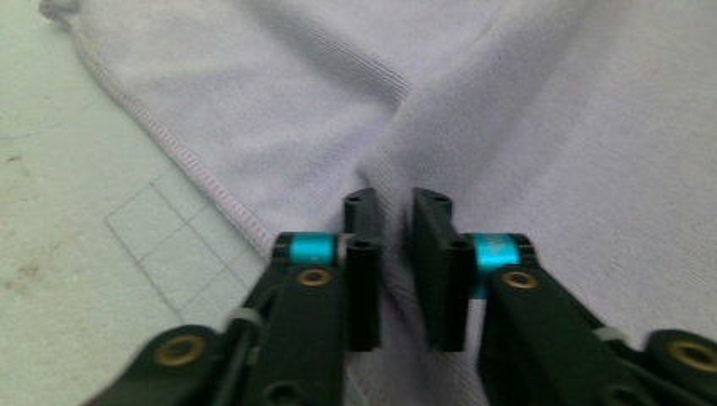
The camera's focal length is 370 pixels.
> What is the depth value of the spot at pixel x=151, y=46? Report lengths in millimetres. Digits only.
175
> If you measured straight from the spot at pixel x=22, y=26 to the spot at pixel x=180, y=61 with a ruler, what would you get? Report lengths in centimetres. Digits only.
9.5
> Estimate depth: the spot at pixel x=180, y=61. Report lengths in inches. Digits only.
6.6
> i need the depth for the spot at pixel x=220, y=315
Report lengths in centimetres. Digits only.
11.3
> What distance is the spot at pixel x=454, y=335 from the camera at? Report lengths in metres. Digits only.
0.080
